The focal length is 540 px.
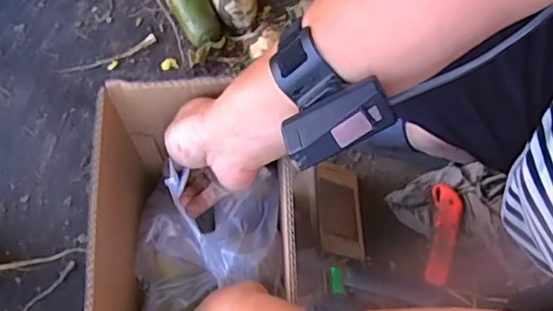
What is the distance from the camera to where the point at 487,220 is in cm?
70.8

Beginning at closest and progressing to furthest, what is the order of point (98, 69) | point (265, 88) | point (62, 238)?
1. point (265, 88)
2. point (62, 238)
3. point (98, 69)

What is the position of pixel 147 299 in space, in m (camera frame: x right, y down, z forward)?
(-0.118, 0.133, 0.486)

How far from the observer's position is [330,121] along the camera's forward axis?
342 mm

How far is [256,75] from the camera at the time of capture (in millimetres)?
398

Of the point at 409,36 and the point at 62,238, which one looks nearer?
the point at 409,36

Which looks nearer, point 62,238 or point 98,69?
point 62,238

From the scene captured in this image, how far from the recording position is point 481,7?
1.067 feet

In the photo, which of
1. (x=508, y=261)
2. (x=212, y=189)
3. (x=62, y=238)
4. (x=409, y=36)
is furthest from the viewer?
(x=62, y=238)

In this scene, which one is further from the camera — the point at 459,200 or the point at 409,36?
the point at 459,200

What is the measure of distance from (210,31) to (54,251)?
0.40 m

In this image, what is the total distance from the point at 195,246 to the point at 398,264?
329mm

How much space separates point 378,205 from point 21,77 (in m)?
0.60

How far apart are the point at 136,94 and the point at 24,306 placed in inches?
17.34

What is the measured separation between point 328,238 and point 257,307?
396mm

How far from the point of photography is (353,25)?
13.86 inches

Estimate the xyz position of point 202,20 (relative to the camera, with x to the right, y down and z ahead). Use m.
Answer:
(-0.113, -0.204, 0.867)

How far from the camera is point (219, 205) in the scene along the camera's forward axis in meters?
0.51

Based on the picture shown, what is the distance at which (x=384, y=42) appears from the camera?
1.132 ft

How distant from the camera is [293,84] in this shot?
37.0cm

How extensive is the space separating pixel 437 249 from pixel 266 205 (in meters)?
0.33

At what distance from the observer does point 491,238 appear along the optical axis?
70.7cm

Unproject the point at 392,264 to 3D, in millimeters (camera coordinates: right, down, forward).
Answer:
(157, 149, 714)
